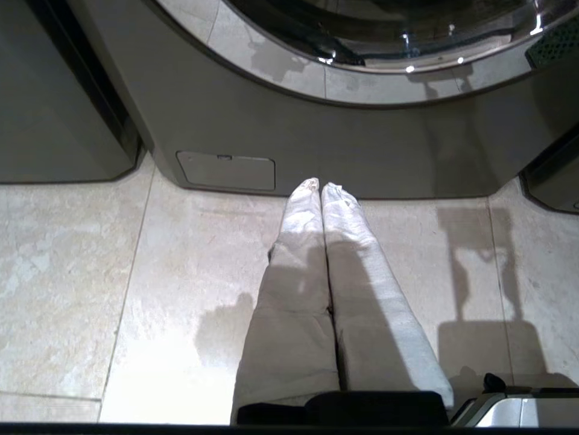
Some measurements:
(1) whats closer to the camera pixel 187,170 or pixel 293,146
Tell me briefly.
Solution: Between pixel 293,146 and pixel 187,170, the nearer to the camera turns out to be pixel 293,146.
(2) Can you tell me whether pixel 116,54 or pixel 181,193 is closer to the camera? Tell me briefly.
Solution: Of pixel 181,193 and pixel 116,54, the one nearer the lens is pixel 116,54.
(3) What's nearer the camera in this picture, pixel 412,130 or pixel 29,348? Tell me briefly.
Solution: For pixel 412,130 versus pixel 29,348, closer to the camera is pixel 412,130.
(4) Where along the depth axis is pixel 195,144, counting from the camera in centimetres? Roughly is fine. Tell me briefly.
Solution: The distance between the lens and pixel 195,144 is 60 cm.
